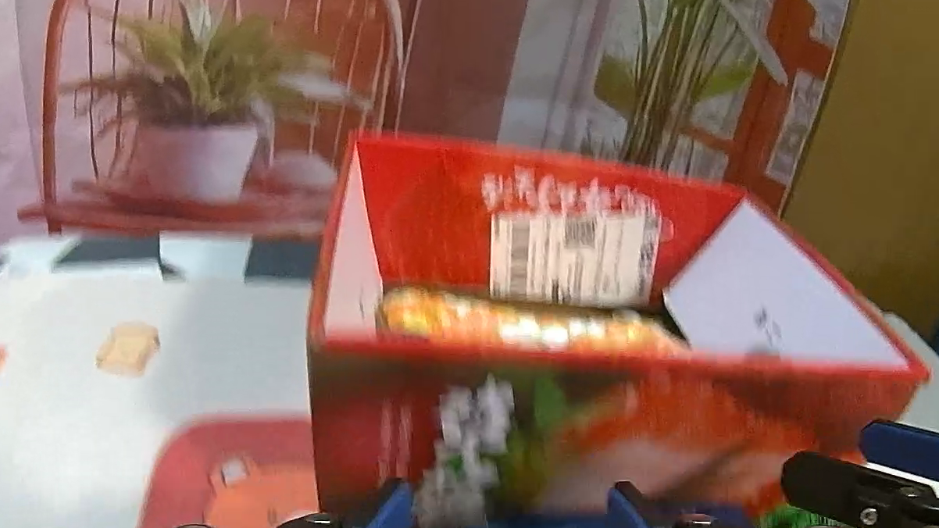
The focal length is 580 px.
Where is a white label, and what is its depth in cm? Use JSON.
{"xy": [558, 258], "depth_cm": 41.7}
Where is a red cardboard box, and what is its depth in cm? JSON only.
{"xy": [788, 364], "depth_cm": 22.0}
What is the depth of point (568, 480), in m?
0.24
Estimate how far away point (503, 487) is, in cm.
23.7
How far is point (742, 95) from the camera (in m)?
0.58
